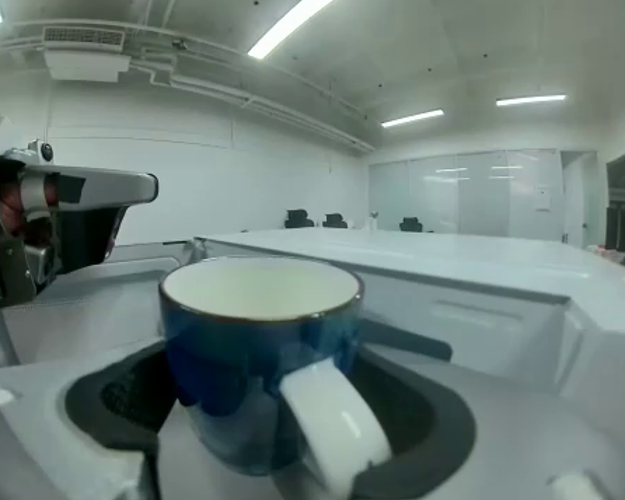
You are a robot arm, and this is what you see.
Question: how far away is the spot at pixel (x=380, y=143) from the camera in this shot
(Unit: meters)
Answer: 5.38m.

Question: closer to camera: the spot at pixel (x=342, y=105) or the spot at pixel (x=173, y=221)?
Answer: The spot at pixel (x=173, y=221).

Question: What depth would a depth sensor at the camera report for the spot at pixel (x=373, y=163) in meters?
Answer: 5.61m.

